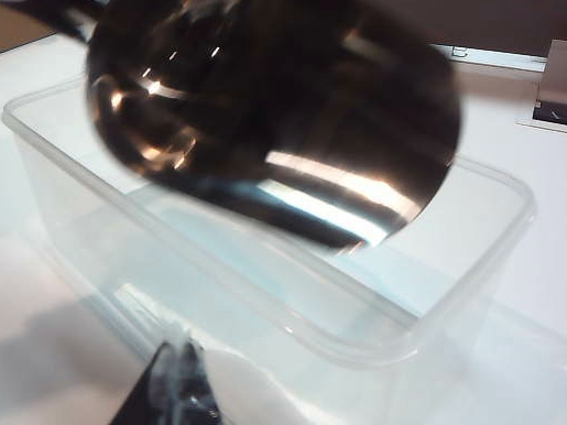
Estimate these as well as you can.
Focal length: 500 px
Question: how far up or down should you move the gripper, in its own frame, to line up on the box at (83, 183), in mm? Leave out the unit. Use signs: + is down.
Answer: 32

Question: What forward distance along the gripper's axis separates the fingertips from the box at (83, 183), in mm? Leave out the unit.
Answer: 148

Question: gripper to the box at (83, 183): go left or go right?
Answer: left

